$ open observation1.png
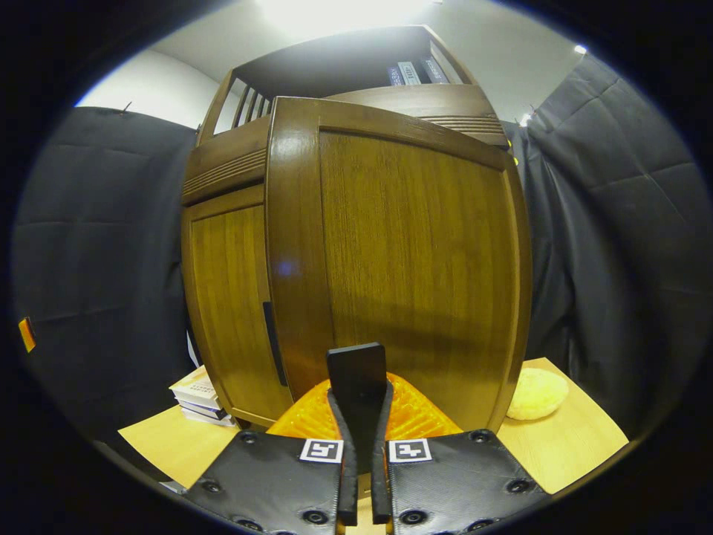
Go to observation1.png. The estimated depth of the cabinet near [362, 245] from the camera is 153 mm.
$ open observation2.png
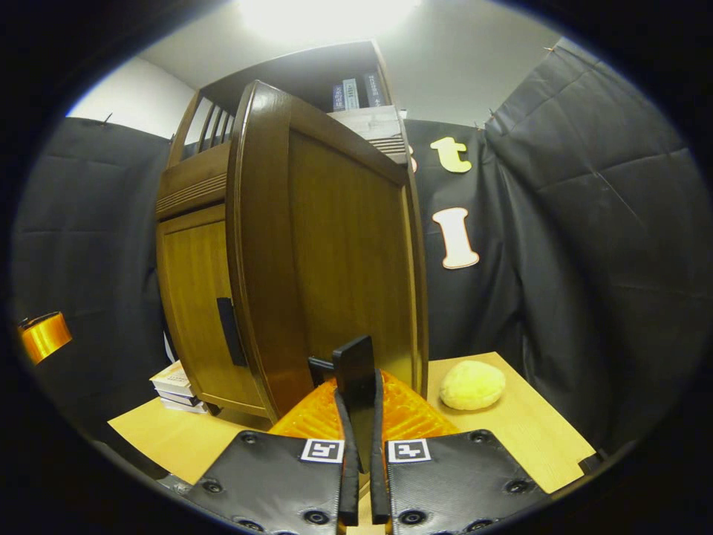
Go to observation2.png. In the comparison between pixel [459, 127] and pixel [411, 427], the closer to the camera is pixel [411, 427].
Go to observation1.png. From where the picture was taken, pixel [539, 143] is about 796 mm away.
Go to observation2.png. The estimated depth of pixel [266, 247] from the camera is 135 mm.
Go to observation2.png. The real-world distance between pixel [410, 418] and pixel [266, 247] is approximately 127 mm.
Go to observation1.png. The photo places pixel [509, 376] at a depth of 234 mm.
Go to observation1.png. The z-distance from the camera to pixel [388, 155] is 153 mm.
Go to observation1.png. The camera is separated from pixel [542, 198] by 861 mm.
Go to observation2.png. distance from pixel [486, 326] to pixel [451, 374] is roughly 626 mm
